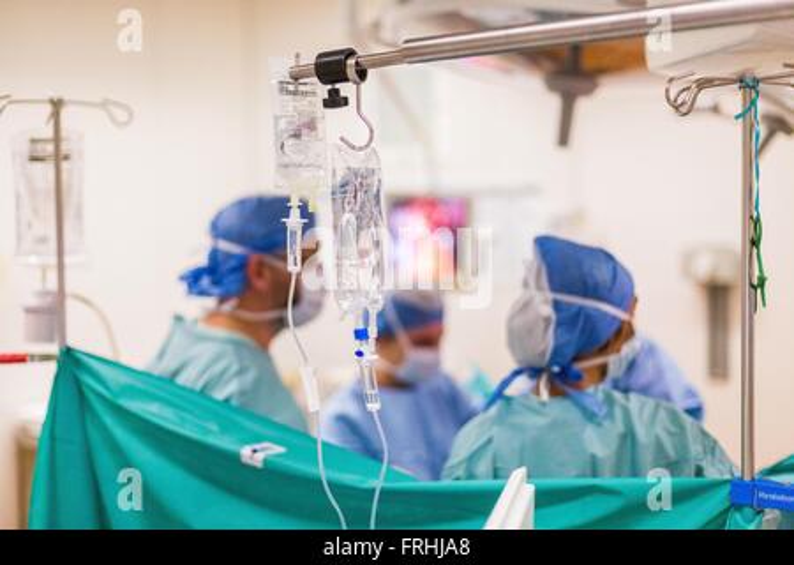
<question>Do you think the blue surgical cap at (584,285) or the iv bag hanger clip at (337,75) is closer to the camera? Tell me briefly.</question>
<answer>Should be the iv bag hanger clip.</answer>
<question>Does point (249,207) lie beyond 4 m of the camera? Write 1 for yes and 0 for no.</question>
<answer>0</answer>
<question>Which is closer to where the photo was taken from, the stainless steel rod at (745,290) or point (145,244)? Answer in a sentence.</question>
<answer>It looks like the stainless steel rod at (745,290) is nearer.</answer>
<question>So is the iv bag at (357,230) further from the camera than 2.5 m, would you say? Write 1 for yes and 0 for no.</question>
<answer>0</answer>
<question>Depth to point (526,429), please. Tell me briefly.</question>
<answer>2.32 m, roughly.</answer>
